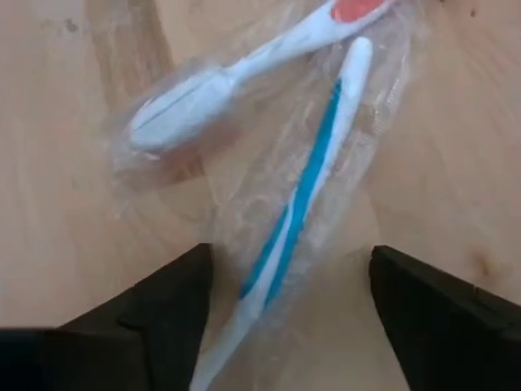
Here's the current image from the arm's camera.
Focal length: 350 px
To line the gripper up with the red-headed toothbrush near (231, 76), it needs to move 1.6 cm to the left.
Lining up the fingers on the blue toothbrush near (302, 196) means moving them 0.0 cm to the right and 2.8 cm up.
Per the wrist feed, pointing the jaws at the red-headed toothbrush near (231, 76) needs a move up.
